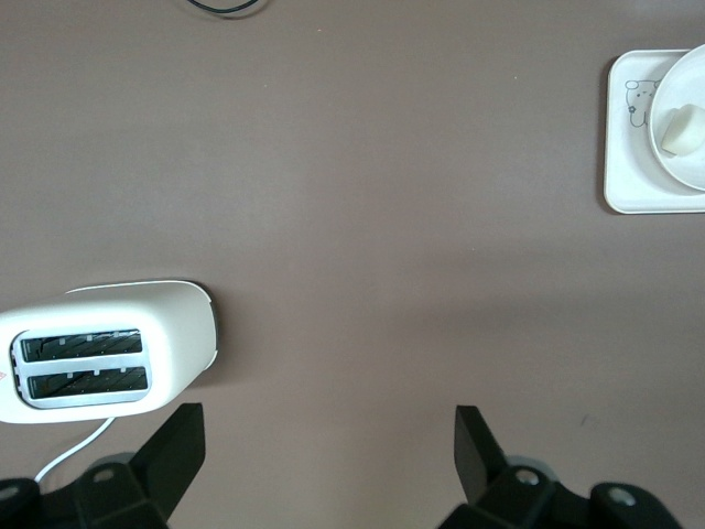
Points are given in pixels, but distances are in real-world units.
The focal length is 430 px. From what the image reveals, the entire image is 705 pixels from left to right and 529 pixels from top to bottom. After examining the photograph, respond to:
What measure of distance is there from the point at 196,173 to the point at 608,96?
0.583 metres

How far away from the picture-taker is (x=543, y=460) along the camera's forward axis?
0.649 m

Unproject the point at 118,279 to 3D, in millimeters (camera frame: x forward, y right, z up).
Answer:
(604, -338, -14)

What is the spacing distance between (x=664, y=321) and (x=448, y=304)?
327 millimetres

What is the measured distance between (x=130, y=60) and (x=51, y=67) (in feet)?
0.349

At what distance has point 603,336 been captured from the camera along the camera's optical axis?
631 mm

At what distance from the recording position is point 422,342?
625 mm

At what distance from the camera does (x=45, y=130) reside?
1.901 feet

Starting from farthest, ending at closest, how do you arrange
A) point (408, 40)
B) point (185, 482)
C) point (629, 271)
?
1. point (629, 271)
2. point (408, 40)
3. point (185, 482)

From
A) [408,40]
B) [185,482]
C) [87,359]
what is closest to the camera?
[185,482]

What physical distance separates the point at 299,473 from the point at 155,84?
594mm

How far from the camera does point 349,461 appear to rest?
642 mm

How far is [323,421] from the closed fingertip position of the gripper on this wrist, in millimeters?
499

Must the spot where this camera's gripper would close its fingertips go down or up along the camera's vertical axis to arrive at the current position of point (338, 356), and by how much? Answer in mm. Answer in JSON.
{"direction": "down", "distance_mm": 65}

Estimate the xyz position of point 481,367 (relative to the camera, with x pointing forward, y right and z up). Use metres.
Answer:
(0.631, 0.187, -0.146)

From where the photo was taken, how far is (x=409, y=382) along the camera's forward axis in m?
0.631

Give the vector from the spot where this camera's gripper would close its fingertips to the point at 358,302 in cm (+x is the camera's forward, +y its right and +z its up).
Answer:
(45.2, 1.4, 1.4)

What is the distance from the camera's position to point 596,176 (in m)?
0.605

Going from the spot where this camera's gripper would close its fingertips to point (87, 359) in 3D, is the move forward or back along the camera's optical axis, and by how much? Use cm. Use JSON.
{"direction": "forward", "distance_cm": 31.1}

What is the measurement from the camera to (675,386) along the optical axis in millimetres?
642

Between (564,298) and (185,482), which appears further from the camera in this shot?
(564,298)

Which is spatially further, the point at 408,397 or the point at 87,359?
the point at 408,397

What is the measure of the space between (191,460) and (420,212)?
507mm

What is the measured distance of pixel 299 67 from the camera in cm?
57.9

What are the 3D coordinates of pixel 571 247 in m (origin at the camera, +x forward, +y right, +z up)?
(0.615, 0.311, 0.032)

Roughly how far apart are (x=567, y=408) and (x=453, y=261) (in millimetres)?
287

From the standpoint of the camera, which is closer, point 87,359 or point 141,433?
point 87,359
